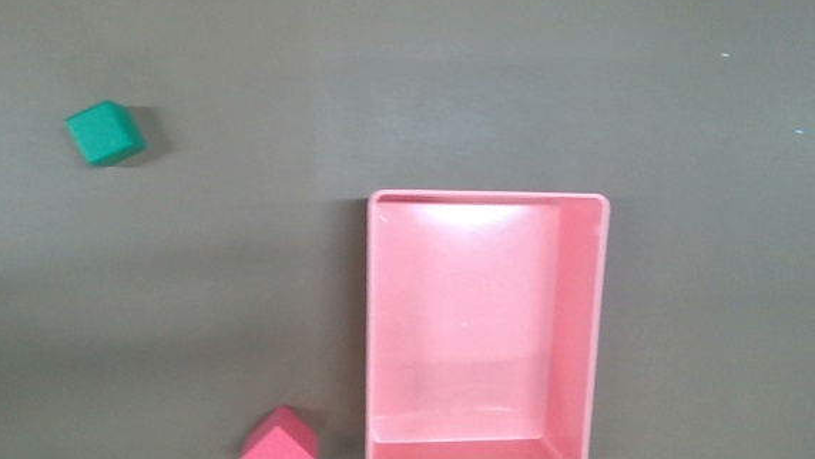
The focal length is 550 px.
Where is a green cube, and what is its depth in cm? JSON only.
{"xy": [104, 130], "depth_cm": 54.4}
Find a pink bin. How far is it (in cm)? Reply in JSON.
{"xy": [488, 278], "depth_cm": 65.4}
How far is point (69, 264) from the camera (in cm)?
61.5
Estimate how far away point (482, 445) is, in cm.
68.1
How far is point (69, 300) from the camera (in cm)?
62.2
